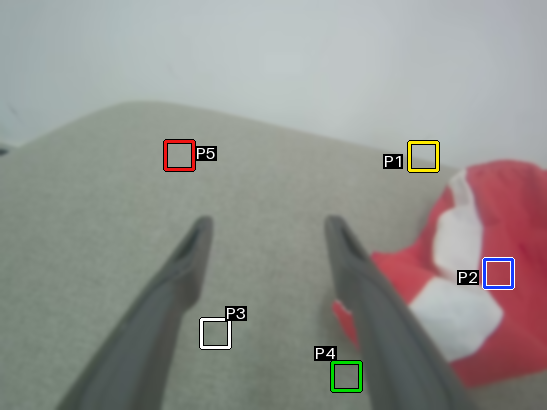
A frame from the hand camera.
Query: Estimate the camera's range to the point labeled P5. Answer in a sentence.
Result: The point labeled P5 sits about 32.4 centimetres away.
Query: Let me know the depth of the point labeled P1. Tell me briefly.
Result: Somewhere near 65.8 centimetres.
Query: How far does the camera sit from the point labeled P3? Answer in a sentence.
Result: The camera is 17.5 centimetres from the point labeled P3.
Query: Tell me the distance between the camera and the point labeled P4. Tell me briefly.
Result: Roughly 17.1 centimetres from the viewpoint.
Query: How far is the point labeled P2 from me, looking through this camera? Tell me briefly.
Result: 18.9 centimetres from the camera.
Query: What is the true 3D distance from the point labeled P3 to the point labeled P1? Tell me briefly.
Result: 65.0 centimetres
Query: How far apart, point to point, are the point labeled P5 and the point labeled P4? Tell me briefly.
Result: Roughly 27.5 centimetres.
